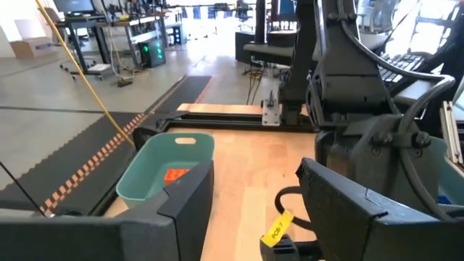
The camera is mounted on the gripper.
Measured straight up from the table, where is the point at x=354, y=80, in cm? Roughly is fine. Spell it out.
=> Twenty-seven centimetres
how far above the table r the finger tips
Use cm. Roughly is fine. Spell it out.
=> Twenty-seven centimetres
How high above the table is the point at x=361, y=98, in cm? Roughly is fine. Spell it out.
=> Twenty-six centimetres
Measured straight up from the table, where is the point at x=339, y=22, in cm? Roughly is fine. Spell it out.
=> Thirty-two centimetres
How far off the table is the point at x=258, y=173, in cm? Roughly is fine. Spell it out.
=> Zero centimetres
